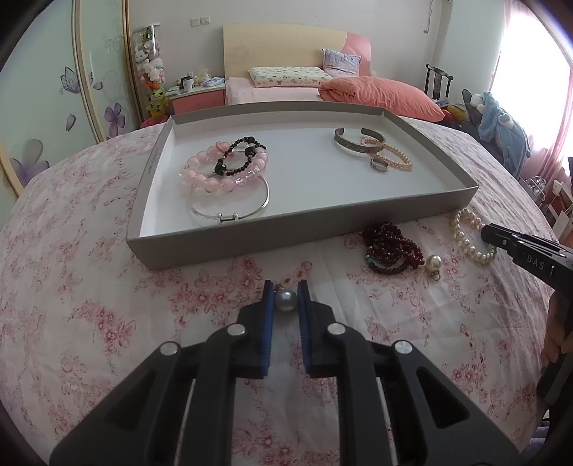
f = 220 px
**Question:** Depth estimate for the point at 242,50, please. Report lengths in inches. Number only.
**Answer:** 55.1

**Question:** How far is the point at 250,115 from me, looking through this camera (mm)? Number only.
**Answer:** 256

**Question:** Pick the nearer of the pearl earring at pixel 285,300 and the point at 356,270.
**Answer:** pearl earring at pixel 285,300

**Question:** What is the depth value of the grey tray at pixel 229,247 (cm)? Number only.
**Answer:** 13.0

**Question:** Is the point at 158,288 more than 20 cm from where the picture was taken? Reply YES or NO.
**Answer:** NO

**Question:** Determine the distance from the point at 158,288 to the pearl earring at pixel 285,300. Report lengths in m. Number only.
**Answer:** 0.083

